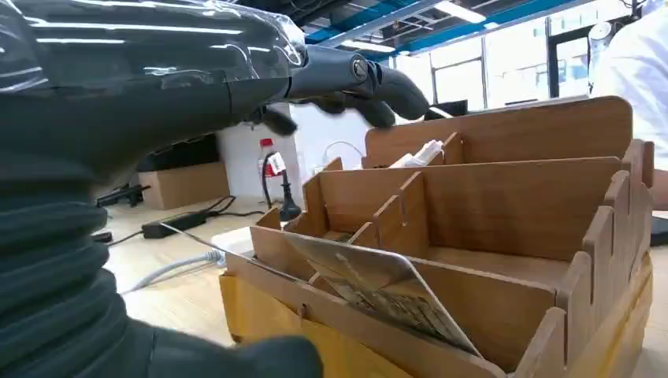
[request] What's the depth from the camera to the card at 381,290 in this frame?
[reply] 10.5 cm
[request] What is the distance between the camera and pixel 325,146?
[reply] 55.6 cm
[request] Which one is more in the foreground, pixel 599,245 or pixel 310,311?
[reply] pixel 599,245
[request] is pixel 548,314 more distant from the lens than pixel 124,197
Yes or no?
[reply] no
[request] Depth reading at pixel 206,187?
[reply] 107.5 cm
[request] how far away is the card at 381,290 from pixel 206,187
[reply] 106.5 cm
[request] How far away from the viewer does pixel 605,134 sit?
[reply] 17.8 cm
